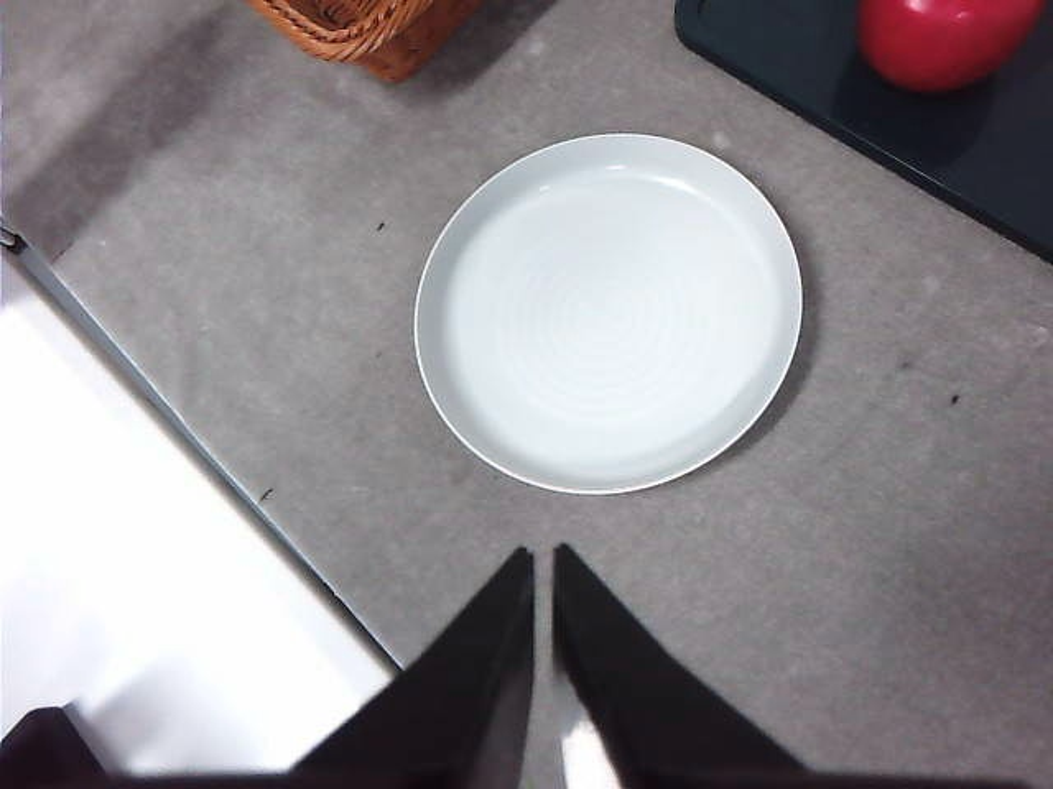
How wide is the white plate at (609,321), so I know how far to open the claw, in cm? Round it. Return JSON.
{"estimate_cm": 19}
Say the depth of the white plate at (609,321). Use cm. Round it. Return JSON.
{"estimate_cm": 37}
